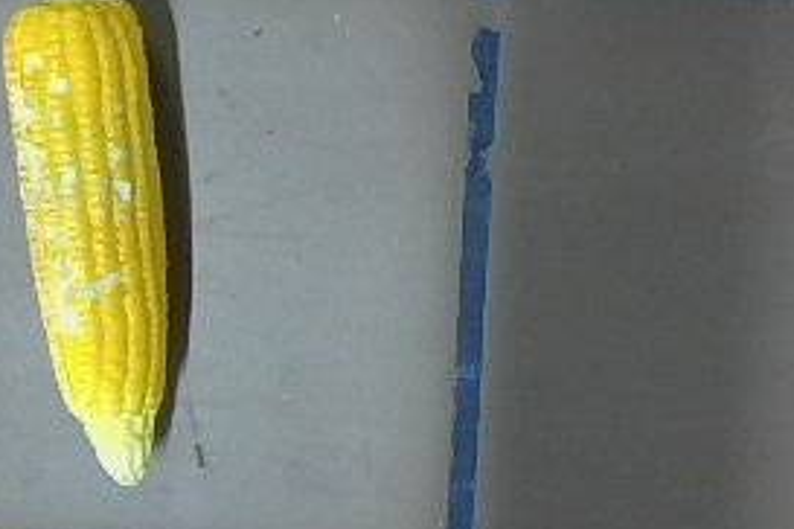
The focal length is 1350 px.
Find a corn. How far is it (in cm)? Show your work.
Location: (91, 184)
Edge pixels: (29, 247), (165, 229)
Span in the image = √((165 - 29)² + (247 - 229)²) = 137 px
True span ≈ 4.7 cm
Depth = focal length × true span / span in the image = 1350 × 4.7 / 137 = 46.3 cm
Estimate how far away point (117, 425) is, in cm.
48.4
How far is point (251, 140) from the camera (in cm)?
50.3
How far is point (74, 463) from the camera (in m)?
0.526
